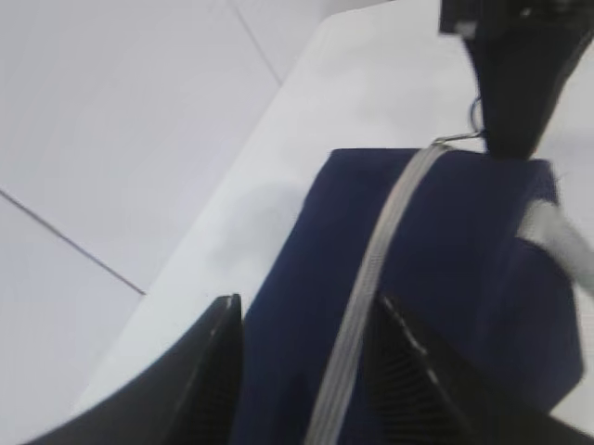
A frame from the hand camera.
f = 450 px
The depth of the point at [179, 410] is 69 mm.
The point at [96, 153] lies at roughly 453 mm from the camera.
The distance from the point at [454, 421] to the point at [392, 361] is 29 mm.
Relative to the camera, the point at [117, 300] sits at a depth of 497 mm.
The estimated distance from the point at [222, 239] to the point at [287, 116] is 204 mm.
The depth of the point at [287, 116] is 601 mm.
